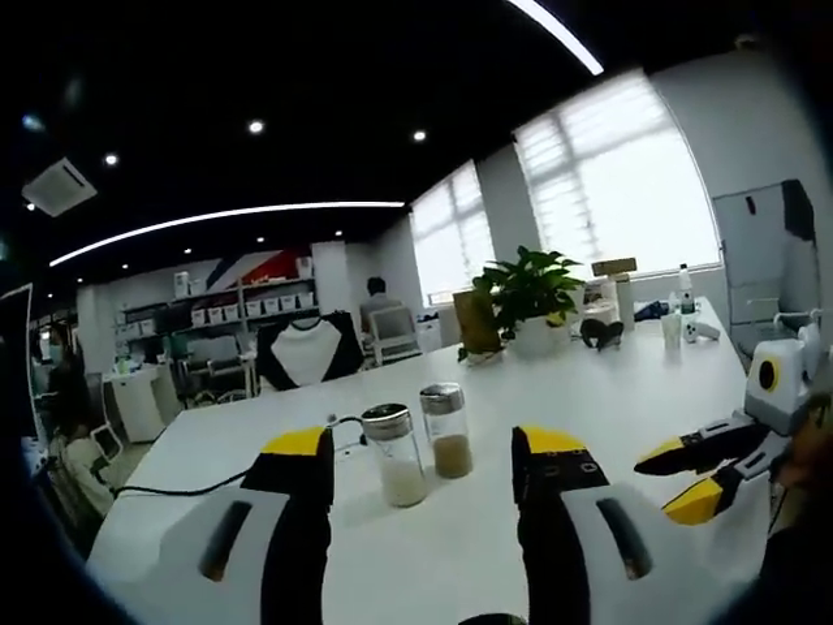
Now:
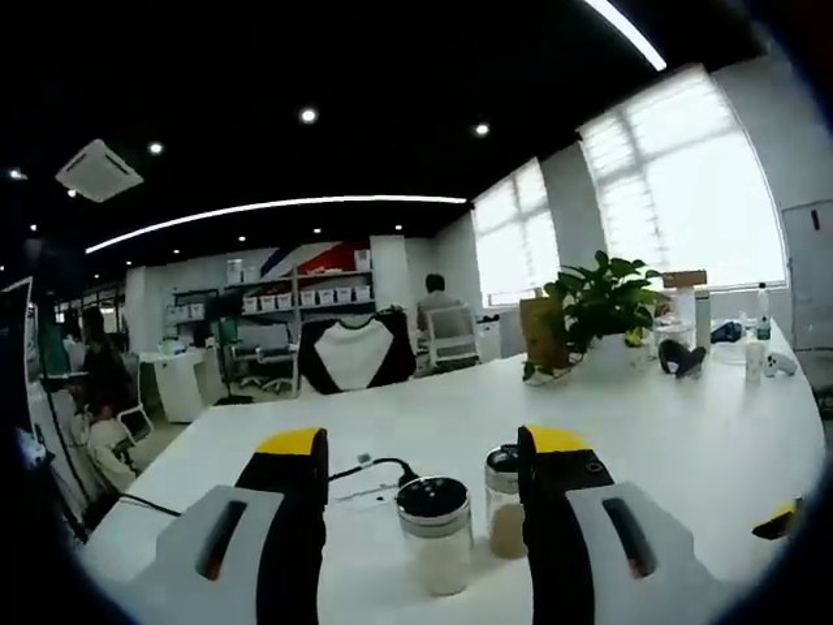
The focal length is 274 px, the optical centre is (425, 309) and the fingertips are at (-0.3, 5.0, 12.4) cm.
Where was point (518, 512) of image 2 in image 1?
[456, 441]
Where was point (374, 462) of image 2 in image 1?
[339, 421]
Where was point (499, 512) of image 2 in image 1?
[438, 442]
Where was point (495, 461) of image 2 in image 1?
[427, 392]
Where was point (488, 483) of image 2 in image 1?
[423, 408]
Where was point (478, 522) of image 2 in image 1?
[423, 454]
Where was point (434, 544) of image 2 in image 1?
[389, 464]
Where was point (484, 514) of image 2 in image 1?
[428, 448]
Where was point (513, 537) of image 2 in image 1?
[455, 461]
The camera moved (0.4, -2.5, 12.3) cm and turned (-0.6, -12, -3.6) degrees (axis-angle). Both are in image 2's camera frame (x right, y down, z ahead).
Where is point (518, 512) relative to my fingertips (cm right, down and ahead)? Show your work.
In image 1: (456, 441)
Lens distortion: too large to triangulate
Estimated depth ≈ 17.5 cm
Right of the camera ≈ 7.9 cm
Down from the camera ≈ 17.1 cm
Offset = (right, down, depth) − fingertips = (7.9, 17.1, 17.5) − (-0.3, 5.0, 12.4) = (8.2, 12.1, 5.1) cm
If I closed now, would that point be between the fingertips? no
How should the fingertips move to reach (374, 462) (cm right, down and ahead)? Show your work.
In image 1: (339, 421)
Lens distortion: too large to triangulate
Estimated depth ≈ 31.8 cm
Right of the camera ≈ -6.8 cm
Down from the camera ≈ 20.3 cm
Offset = (right, down, depth) − fingertips = (-6.8, 20.3, 31.8) − (-0.3, 5.0, 12.4) = (-6.5, 15.3, 19.4) cm
If I closed now, would that point be between the fingertips? no
